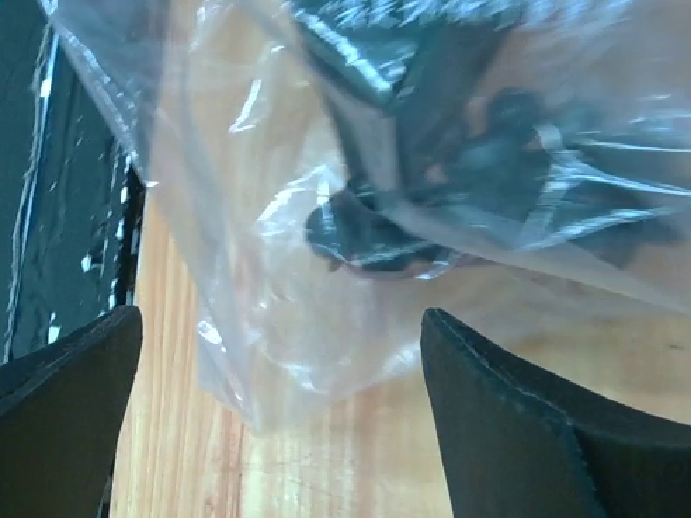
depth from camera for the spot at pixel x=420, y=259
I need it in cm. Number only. 23.6
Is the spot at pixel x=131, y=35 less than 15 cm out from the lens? No
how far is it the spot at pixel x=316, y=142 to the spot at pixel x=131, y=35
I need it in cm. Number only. 13.7
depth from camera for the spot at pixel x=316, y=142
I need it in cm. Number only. 26.4
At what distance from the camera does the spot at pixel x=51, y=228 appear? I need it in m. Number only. 0.295
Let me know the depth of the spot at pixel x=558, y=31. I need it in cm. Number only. 24.0
